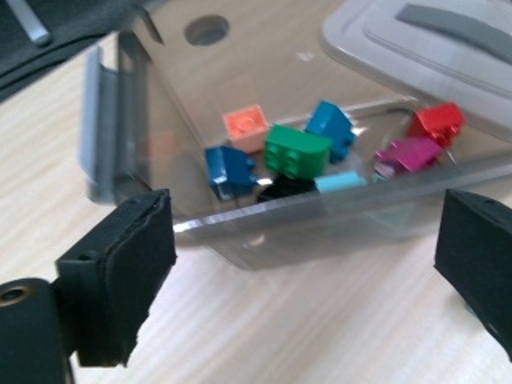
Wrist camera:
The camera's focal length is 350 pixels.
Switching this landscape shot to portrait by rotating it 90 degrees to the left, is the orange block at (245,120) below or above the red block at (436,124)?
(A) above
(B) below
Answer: B
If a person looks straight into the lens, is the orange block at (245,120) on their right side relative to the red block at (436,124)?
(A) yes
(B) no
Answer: A
